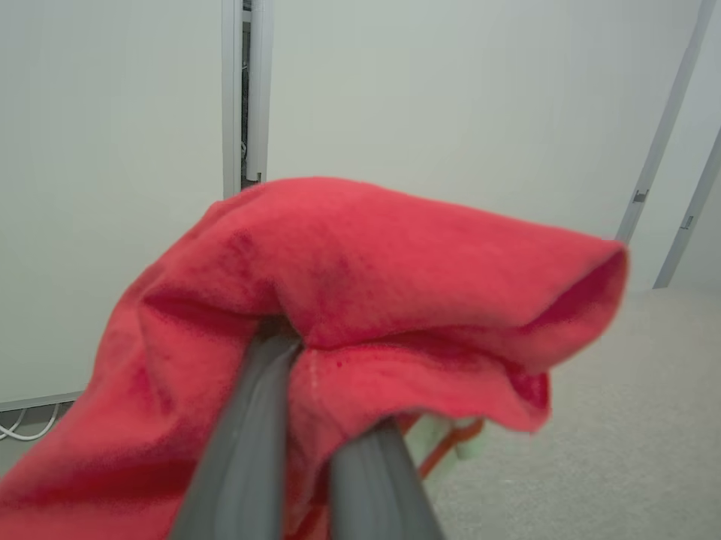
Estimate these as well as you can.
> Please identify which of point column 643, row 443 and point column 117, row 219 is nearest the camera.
point column 643, row 443
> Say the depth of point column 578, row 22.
80.5 centimetres
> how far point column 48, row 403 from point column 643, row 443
89.2 centimetres
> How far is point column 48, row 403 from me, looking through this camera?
62.3 centimetres
